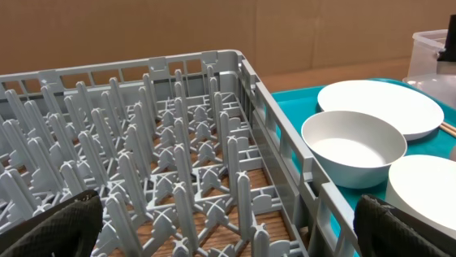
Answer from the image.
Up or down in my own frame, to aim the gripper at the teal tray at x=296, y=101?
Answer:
Down
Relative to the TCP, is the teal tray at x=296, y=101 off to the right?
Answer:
Yes
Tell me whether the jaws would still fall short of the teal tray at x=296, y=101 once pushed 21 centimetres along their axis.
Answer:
Yes
